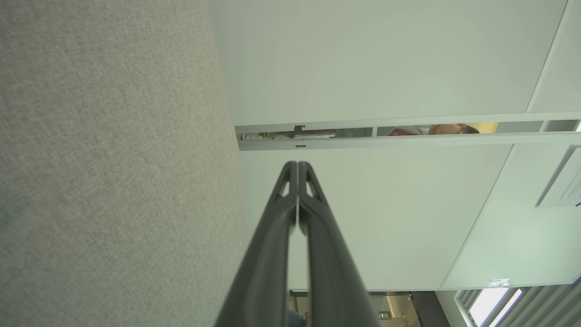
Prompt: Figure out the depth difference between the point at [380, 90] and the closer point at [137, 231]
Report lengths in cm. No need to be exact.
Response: Roughly 49 cm

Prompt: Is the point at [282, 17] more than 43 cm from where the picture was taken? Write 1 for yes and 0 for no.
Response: 1

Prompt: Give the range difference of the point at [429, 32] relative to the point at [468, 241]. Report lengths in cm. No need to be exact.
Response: Roughly -46 cm

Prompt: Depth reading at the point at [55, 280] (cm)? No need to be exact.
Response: Roughly 12 cm

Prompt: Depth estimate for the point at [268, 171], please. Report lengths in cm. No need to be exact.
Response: Roughly 84 cm

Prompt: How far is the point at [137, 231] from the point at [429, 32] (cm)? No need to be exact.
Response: Roughly 76 cm

